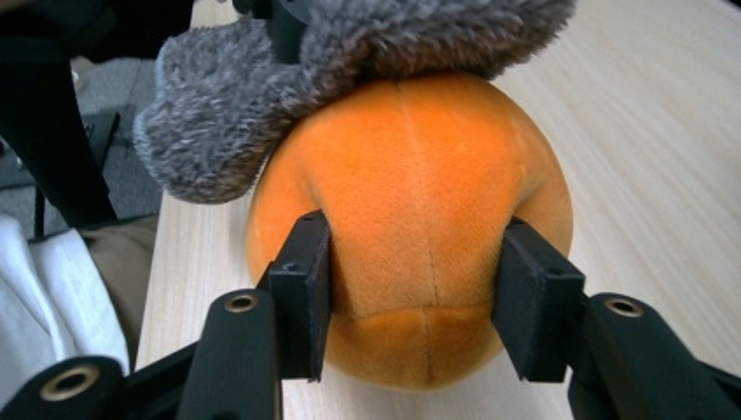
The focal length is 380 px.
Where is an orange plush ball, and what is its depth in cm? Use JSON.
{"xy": [411, 210], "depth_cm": 8.4}
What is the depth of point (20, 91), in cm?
33.2
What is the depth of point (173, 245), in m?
0.231
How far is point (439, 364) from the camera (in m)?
0.091
